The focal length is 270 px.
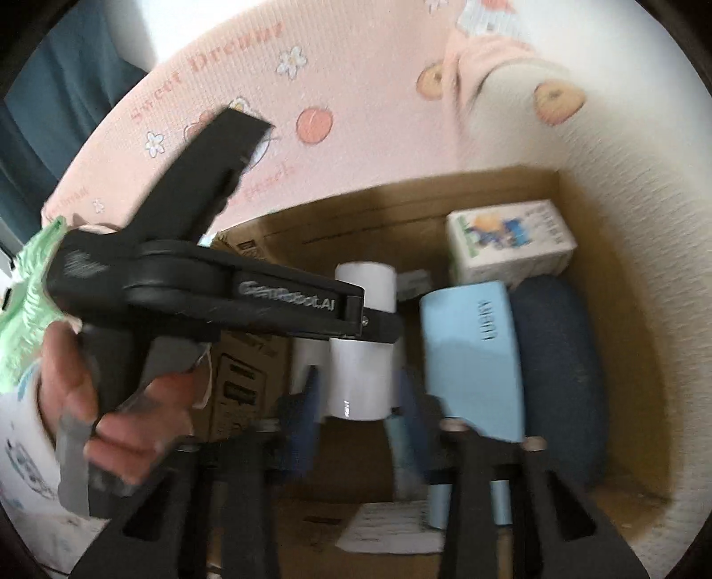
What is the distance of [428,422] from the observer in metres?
0.08

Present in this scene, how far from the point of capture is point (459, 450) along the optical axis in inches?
2.57

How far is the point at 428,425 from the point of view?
7.9 cm

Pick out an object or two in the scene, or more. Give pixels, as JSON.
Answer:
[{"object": "carton", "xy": [511, 241]}, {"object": "light blue case", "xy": [471, 356]}, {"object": "dark blue pouch", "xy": [560, 365]}]

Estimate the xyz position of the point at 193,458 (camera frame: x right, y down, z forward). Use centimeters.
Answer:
(-5.4, 5.2, 6.8)

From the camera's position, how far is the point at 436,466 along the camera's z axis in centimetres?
6.4

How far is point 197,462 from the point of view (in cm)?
6.7

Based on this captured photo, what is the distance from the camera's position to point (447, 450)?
0.232 ft

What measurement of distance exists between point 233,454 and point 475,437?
0.07 m

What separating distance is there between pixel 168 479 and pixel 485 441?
0.10 metres

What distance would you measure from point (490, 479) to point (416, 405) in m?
0.04

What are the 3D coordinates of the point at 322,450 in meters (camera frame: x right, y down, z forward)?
(-0.029, 0.130, 0.212)

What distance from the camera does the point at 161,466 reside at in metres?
0.06

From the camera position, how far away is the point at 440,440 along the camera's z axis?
2.84 inches
